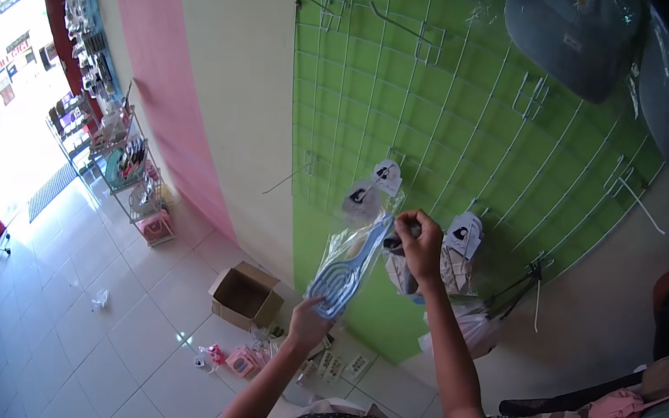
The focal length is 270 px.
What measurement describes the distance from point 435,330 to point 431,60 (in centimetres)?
38.0

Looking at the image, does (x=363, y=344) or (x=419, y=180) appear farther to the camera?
(x=363, y=344)

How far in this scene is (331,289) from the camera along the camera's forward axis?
0.464 metres

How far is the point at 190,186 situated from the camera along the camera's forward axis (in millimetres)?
1376

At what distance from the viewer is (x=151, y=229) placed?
1.330m

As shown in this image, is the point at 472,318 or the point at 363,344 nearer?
the point at 472,318

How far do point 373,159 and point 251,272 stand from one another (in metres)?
0.937

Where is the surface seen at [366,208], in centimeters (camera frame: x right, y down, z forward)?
(5.2, -0.1, 43.4)

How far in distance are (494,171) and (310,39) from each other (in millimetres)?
384

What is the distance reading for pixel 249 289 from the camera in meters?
1.251

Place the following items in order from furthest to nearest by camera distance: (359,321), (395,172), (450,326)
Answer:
1. (359,321)
2. (395,172)
3. (450,326)

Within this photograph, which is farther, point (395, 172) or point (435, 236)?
point (395, 172)

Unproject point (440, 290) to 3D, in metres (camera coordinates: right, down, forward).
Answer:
(0.153, 0.112, 0.350)

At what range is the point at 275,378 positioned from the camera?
13.74 inches

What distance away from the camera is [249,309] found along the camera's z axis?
1334 mm

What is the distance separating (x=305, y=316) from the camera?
450mm

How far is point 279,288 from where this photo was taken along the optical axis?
3.855 ft

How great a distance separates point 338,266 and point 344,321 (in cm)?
88.1

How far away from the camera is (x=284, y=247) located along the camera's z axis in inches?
45.43

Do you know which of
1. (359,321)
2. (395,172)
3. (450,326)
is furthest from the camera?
(359,321)

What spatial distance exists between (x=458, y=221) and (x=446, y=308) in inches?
6.76

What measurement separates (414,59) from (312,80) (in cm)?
21.1

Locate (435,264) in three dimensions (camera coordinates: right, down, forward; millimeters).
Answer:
(148, 77, 365)
